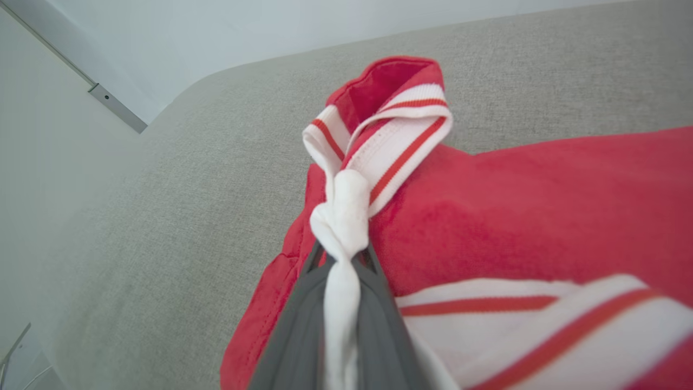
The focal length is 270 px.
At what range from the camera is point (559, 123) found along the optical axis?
0.149m

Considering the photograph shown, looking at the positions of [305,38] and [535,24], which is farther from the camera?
[305,38]

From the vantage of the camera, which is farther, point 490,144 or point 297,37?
point 297,37

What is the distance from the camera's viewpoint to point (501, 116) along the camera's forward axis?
17.1cm

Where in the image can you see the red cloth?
(541, 205)

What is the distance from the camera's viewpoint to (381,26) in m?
0.490

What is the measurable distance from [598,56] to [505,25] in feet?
0.304

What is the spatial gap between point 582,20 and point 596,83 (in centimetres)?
8.0

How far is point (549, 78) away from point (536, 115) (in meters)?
0.036

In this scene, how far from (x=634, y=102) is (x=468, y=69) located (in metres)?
0.111

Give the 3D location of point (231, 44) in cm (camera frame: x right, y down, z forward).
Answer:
(-28.5, -43.1, 65.8)

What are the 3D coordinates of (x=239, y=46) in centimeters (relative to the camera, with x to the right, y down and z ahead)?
(-26.4, -42.3, 65.5)

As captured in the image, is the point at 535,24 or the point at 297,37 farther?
the point at 297,37

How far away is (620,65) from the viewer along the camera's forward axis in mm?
150

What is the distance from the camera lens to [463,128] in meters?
0.181

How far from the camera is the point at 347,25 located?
512 mm

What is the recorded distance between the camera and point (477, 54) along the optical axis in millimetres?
219

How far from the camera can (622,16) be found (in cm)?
17.1
